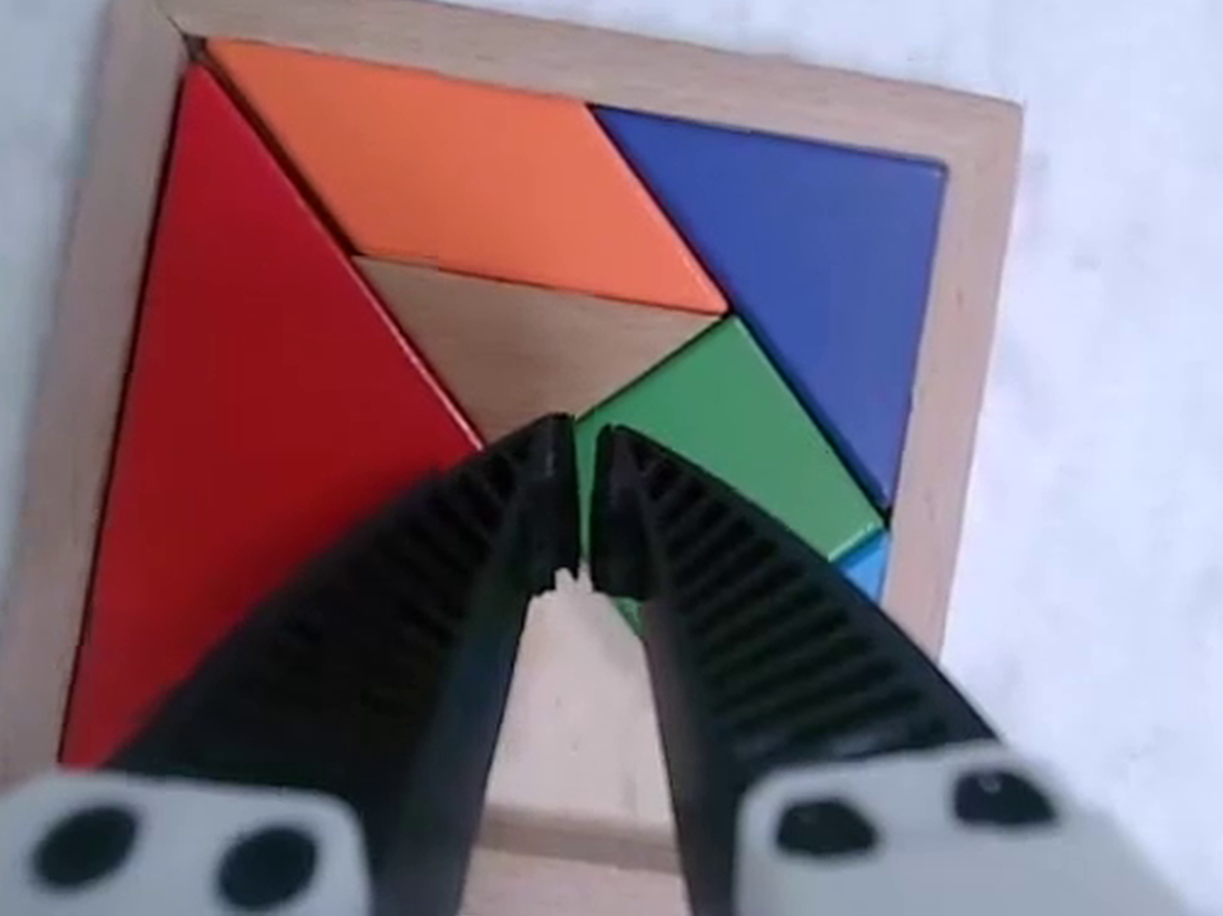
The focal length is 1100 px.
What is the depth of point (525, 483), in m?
0.119
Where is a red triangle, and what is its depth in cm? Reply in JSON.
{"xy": [254, 408], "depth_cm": 14.4}
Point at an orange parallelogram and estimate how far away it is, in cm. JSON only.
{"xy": [461, 176], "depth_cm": 14.4}
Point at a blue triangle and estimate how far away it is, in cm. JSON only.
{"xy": [819, 274], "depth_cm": 14.4}
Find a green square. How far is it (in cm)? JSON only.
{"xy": [732, 444], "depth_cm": 14.4}
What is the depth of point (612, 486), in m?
0.123
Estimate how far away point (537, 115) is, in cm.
14.4
